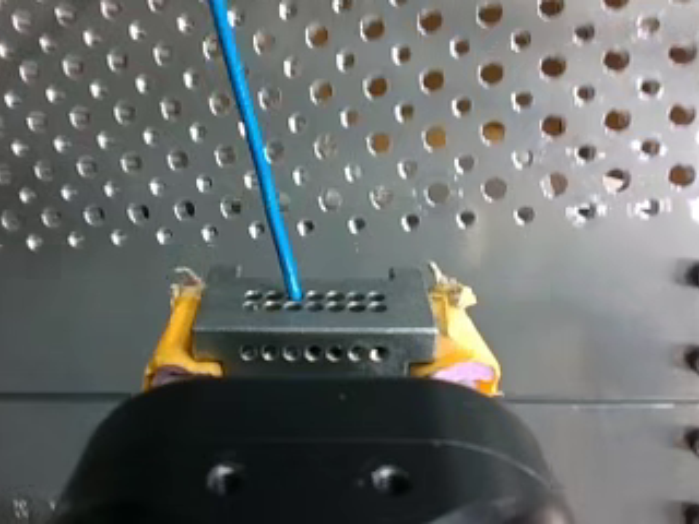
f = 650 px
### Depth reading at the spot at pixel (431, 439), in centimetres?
7.8

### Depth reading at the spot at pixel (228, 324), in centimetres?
11.2

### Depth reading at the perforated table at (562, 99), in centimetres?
23.0

